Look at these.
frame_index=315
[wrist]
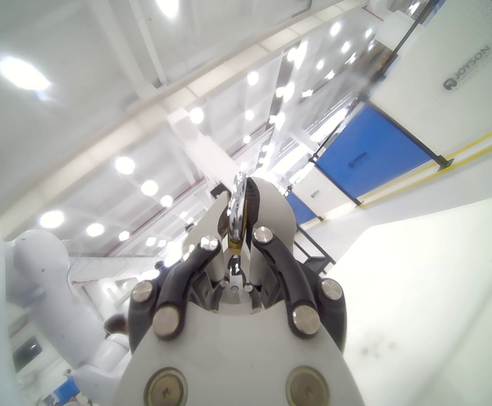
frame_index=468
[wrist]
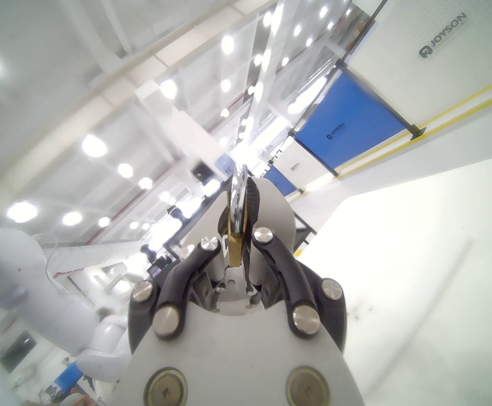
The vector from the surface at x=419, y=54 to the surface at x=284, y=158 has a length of 2.27 metres.
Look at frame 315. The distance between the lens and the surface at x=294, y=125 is 5.40 metres.
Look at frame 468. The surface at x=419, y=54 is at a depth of 1.35 metres.
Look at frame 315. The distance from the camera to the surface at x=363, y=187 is 2.77 metres.
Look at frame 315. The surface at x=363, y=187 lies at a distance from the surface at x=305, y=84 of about 3.06 metres.
